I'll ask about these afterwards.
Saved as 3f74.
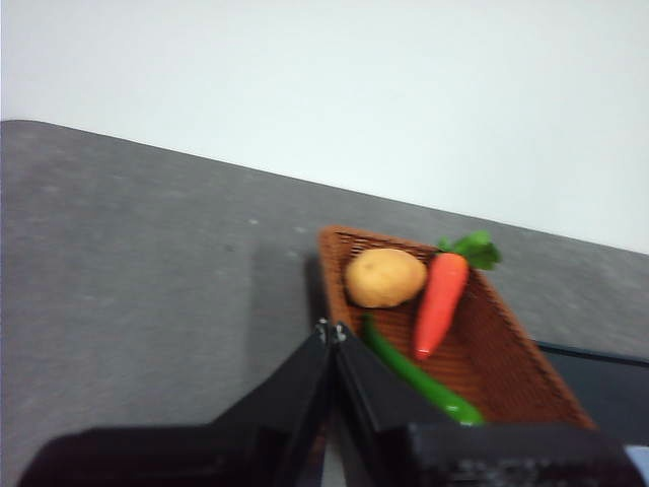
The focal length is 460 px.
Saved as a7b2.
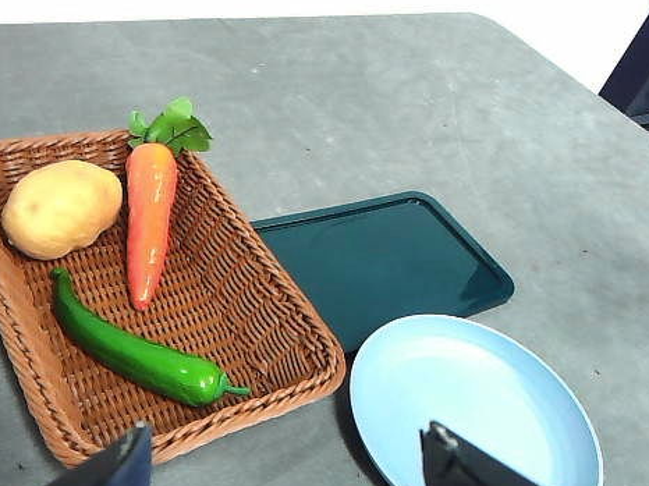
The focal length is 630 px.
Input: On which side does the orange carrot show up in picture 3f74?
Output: right
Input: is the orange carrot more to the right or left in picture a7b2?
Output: left
